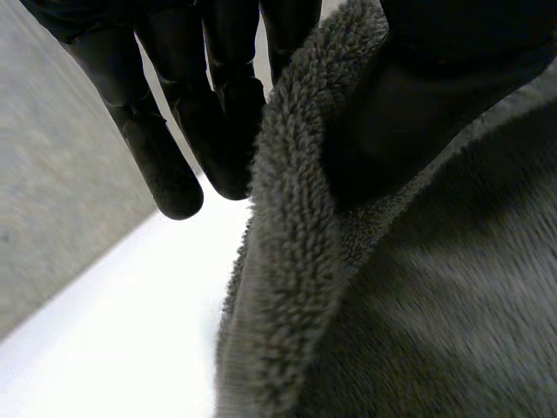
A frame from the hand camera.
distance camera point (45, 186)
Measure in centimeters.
~46.3 cm
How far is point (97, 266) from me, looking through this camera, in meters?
~0.490 m
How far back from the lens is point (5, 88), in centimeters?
~43.0 cm
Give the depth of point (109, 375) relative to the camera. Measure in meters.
~0.275 m
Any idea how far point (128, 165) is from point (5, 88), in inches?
~6.7 in
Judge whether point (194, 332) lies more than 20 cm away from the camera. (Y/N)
Y
